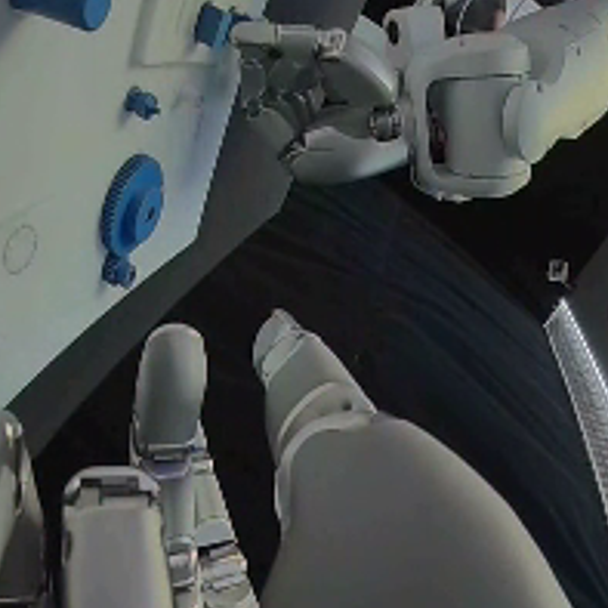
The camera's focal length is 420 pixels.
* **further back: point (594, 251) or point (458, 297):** point (594, 251)
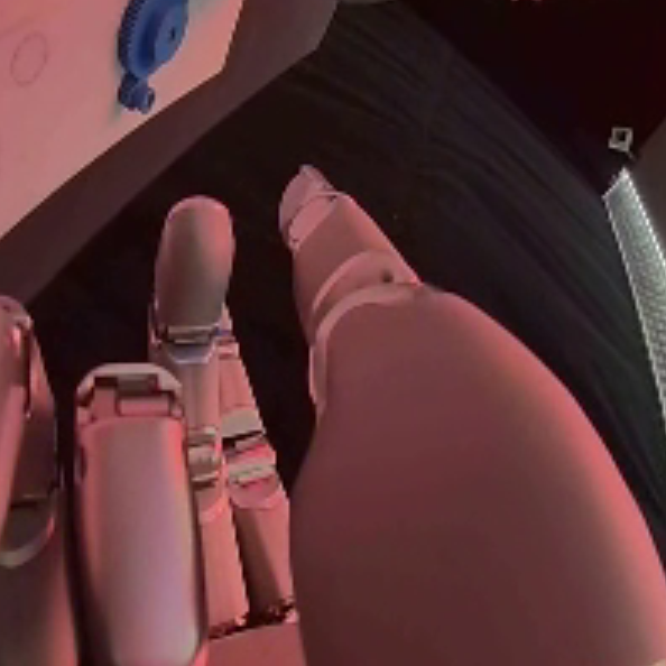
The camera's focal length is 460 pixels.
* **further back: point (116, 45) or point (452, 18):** point (452, 18)
